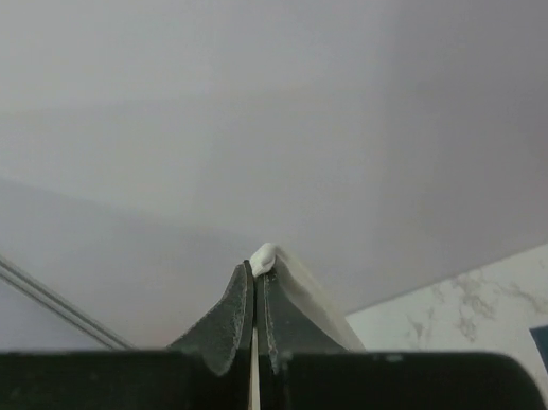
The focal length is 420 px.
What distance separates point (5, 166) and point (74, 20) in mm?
317

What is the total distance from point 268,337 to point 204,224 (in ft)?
2.175

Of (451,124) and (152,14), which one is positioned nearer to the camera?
(152,14)

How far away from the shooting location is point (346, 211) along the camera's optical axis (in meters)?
0.682

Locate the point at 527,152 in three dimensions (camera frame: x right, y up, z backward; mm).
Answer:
(350, 73, -582)

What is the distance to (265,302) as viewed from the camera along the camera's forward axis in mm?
106

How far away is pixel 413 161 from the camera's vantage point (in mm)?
611

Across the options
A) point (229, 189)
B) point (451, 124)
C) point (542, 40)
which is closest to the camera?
point (542, 40)

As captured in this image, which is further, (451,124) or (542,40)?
(451,124)

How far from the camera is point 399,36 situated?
1.662ft

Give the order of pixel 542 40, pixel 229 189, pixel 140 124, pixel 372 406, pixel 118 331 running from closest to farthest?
pixel 372 406 < pixel 542 40 < pixel 140 124 < pixel 229 189 < pixel 118 331

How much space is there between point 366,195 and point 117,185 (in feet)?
1.367

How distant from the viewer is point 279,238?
2.418ft

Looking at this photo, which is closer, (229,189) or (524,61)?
(524,61)

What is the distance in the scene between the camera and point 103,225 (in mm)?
766

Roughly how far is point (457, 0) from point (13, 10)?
1.818 feet

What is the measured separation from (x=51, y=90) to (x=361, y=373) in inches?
27.08

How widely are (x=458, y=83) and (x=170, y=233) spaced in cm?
52.5

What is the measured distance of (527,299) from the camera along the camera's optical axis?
629 millimetres

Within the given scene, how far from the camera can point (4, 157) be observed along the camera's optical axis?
2.267 ft

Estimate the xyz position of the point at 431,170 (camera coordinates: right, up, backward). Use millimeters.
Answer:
(232, 51, -616)

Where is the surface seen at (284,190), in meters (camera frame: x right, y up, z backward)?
(0.016, 0.023, -0.670)

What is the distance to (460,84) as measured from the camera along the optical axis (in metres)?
0.534
